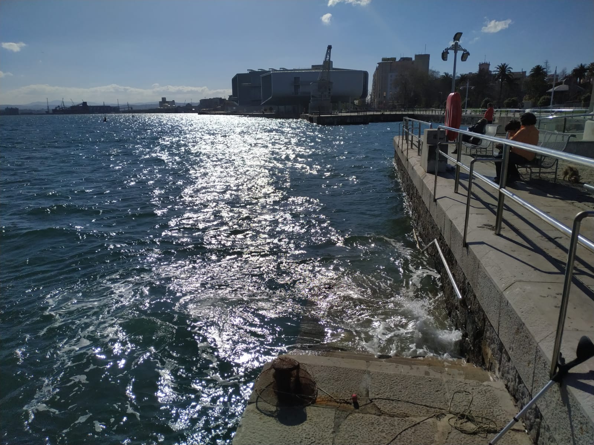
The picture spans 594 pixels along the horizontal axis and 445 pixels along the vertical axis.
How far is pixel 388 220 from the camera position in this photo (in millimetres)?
9812

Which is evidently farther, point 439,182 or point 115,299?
point 439,182

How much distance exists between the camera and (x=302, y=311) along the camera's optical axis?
5539 millimetres

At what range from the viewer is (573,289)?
9.62 ft

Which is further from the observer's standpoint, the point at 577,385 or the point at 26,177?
the point at 26,177

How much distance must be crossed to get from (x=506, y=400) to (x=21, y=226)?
1197 cm

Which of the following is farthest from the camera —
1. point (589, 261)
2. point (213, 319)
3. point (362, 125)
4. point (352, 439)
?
point (362, 125)

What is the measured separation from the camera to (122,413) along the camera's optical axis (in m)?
3.91

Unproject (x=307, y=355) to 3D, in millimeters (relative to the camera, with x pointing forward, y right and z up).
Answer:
(3529, 95, -1202)

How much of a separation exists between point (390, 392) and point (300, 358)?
2.80 ft

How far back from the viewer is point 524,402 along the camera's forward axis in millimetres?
2654

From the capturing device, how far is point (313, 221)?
10047 millimetres

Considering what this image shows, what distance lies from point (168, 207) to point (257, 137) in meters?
35.4

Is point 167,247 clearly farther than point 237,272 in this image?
Yes

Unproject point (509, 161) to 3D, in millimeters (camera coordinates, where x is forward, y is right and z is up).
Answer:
(6508, 3535, 1014)

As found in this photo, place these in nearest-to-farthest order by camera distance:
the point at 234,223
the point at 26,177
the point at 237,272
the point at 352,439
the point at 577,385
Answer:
1. the point at 577,385
2. the point at 352,439
3. the point at 237,272
4. the point at 234,223
5. the point at 26,177

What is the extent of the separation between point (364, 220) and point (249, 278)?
4.15 meters

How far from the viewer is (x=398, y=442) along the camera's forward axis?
8.19ft

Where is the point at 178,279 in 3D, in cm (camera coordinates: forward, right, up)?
(687, -208, -99)

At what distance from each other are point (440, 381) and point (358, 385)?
2.16ft

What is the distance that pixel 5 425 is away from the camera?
3869mm

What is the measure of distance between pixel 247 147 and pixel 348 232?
86.4 ft

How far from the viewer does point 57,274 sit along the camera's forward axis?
735cm
